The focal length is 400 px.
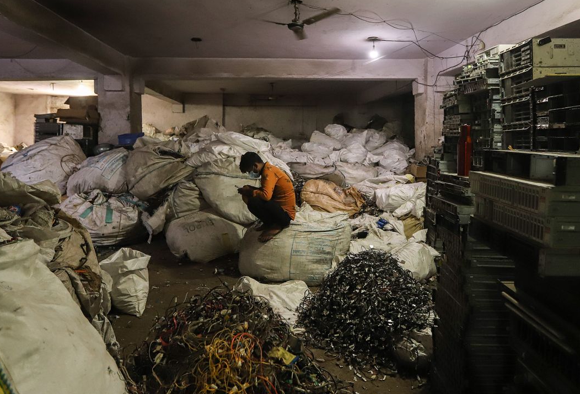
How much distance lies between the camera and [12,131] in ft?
37.4

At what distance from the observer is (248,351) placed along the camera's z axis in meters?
1.64

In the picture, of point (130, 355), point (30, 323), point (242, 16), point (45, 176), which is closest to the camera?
point (30, 323)

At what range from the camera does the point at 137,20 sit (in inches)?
169

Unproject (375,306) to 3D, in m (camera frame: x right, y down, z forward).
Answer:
(0.49, 0.63, 2.32)

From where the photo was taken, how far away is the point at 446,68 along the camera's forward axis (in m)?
5.58

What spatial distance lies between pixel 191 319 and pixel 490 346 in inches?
52.4

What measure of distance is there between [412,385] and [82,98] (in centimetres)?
640

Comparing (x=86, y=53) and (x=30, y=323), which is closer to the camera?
(x=30, y=323)

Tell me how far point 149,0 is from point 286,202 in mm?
2267

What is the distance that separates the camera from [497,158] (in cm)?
153

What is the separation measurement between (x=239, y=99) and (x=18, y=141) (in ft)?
21.5

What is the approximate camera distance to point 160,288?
3332 millimetres

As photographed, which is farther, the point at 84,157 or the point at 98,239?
the point at 84,157

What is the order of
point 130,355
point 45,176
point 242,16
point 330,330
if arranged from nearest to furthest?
1. point 130,355
2. point 330,330
3. point 242,16
4. point 45,176

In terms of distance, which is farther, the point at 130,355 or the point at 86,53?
the point at 86,53

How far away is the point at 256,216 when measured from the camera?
3608 millimetres

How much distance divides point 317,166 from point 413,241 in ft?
7.16

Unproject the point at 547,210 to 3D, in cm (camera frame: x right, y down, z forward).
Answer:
(70, 4, 110)

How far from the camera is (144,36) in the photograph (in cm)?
491

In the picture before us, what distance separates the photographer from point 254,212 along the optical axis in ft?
11.5

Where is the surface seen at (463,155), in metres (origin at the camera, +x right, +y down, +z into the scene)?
(0.98, -0.24, 2.28)

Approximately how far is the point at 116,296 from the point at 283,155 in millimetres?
3678
